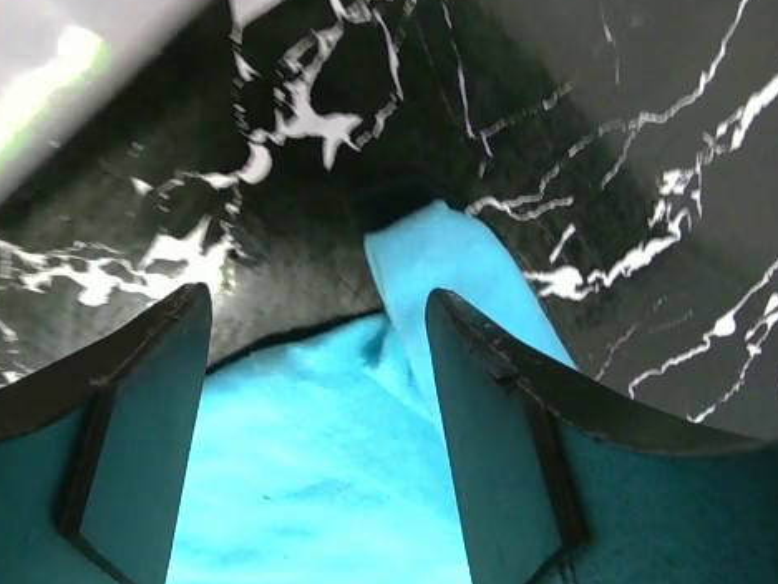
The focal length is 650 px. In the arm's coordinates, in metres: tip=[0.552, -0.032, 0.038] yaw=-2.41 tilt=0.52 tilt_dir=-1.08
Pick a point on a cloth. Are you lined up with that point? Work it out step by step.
Cloth: pixel (317, 505)
Where the gripper would land: (306, 261)
Offset right in the picture ≈ 0.003 m
Offset up in the picture ≈ -0.082 m
Picture right, in the arm's axes = (cos(yaw), sin(yaw)) = (cos(-2.41), sin(-2.41)) = (-0.744, -0.668)
Picture up, in the arm's axes = (-sin(yaw), cos(yaw)) = (0.668, -0.744)
Move = offset right × picture right + offset up × picture up = 0.003 × (-0.744, -0.668) + (-0.082) × (0.668, -0.744) = (-0.057, 0.059) m
Goal = tip + move = (0.552, -0.032) + (-0.057, 0.059) = (0.495, 0.027) m
Distance to move = √((-0.057)² + 0.059²) = 0.082 m
Lined up (within 0.02 m)? 0.082 ≥ 0.02, so no
